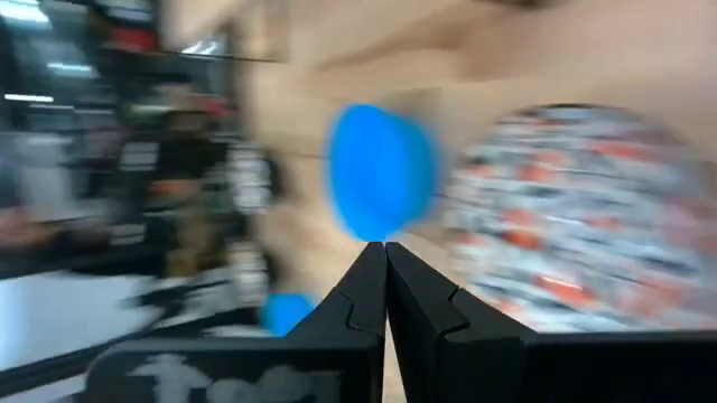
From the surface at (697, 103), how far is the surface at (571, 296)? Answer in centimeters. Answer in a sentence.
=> Going straight from the surface at (697, 103) to the surface at (571, 296) covers 11.4 cm.
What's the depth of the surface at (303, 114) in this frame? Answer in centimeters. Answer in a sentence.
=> The surface at (303, 114) is at a depth of 45.4 cm.
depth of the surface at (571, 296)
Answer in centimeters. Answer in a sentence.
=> The distance between the lens and the surface at (571, 296) is 21.1 cm.
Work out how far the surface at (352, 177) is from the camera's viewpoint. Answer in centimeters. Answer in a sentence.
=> The picture puts the surface at (352, 177) at a depth of 38.1 cm.
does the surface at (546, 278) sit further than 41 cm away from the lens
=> No
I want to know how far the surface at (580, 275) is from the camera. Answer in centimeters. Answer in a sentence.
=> The surface at (580, 275) sits 20.5 cm from the camera.
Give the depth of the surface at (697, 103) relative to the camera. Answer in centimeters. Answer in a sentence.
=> The surface at (697, 103) lies at roughly 15.5 cm from the camera.
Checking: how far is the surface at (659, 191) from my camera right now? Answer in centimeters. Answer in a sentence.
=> From the viewpoint of this photo, the surface at (659, 191) is 17.0 cm away.
